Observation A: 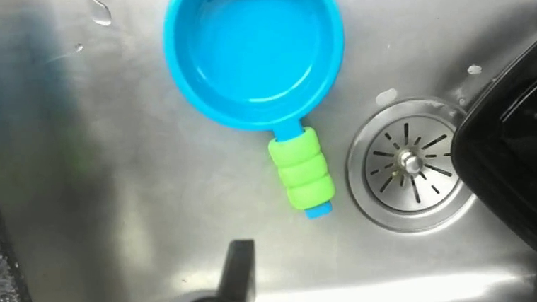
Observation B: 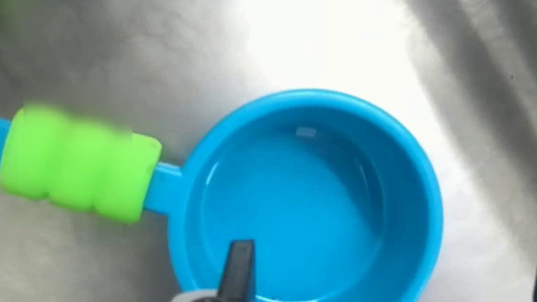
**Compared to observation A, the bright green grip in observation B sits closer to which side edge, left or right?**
Left.

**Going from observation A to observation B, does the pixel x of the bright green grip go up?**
No.

